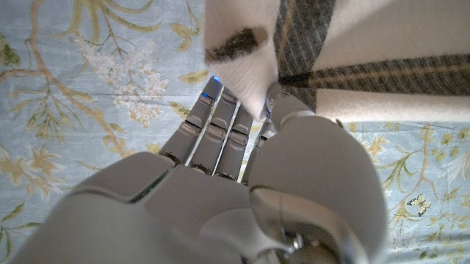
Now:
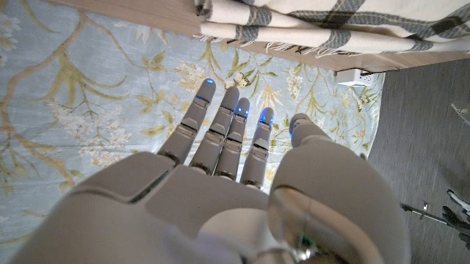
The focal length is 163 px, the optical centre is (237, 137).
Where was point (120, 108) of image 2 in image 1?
[151, 44]
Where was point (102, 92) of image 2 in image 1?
[128, 20]
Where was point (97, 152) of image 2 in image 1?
[133, 104]
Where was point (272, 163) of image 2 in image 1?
[364, 132]
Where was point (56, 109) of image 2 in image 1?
[84, 47]
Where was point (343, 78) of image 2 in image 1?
out of view
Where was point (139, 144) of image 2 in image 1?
[179, 95]
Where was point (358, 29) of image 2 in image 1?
out of view
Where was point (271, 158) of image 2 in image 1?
[363, 124]
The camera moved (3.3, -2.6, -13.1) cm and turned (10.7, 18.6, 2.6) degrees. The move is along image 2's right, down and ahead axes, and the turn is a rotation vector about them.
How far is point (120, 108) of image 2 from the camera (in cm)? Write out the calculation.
Same point in image 1: (151, 44)
Lens distortion: small, but non-square pixels can throw off triangulation
Depth ≈ 35.5 cm
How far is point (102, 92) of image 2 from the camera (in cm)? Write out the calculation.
Same point in image 1: (128, 20)
Lens distortion: small, but non-square pixels can throw off triangulation
Depth ≈ 33.8 cm
